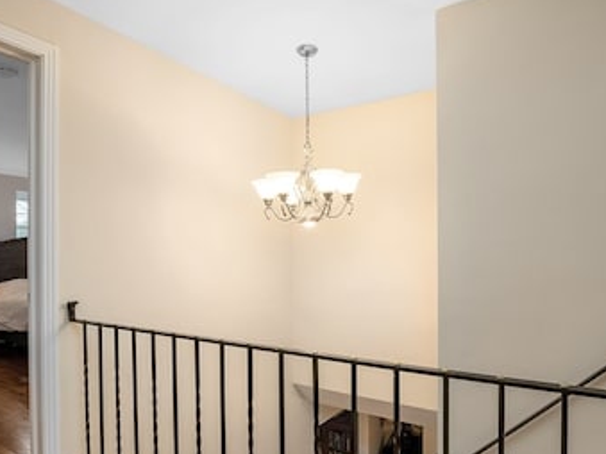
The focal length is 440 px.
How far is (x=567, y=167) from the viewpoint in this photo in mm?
1984

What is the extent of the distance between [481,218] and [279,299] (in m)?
2.18

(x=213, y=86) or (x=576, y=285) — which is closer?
(x=576, y=285)

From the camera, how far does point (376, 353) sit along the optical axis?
3.55 meters

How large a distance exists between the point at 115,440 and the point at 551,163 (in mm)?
2710

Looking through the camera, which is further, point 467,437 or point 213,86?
point 213,86

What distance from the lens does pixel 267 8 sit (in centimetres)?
240

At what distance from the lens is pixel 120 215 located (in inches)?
101

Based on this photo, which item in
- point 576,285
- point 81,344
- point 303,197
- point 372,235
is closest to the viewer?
point 576,285

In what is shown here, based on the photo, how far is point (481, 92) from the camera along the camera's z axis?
2.23 metres

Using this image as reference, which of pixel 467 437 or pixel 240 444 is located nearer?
pixel 467 437

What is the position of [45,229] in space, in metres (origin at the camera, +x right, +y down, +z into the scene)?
(-1.24, 0.02, 2.18)

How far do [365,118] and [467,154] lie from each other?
162cm

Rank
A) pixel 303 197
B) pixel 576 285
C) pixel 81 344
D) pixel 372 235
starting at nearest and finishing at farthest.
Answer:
pixel 576 285, pixel 81 344, pixel 303 197, pixel 372 235

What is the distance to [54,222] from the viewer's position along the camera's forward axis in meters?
2.21

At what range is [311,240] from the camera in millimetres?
3997

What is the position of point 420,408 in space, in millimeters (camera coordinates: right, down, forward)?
(951, 1458, 3340)

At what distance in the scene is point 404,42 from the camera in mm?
2736

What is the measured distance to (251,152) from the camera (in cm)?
362

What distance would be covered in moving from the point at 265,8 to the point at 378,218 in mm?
1838

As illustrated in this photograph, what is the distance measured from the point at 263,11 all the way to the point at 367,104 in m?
1.51

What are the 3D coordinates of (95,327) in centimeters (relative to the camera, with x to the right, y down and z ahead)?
(-111, 55, 235)

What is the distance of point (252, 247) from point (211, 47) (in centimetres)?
152
